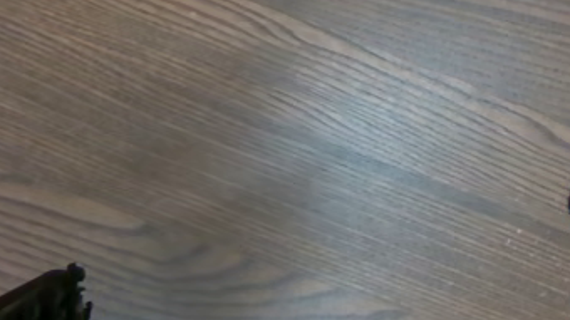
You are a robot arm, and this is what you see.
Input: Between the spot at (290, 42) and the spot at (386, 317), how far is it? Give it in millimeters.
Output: 199 millimeters.
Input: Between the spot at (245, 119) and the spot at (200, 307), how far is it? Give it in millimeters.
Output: 126 millimeters.
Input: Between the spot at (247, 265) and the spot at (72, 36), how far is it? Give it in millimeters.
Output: 189 millimeters.
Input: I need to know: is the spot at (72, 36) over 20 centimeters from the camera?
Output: Yes.
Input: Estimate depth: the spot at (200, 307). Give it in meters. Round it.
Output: 0.37 meters.
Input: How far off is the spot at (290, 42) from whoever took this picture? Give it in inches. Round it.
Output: 15 inches.
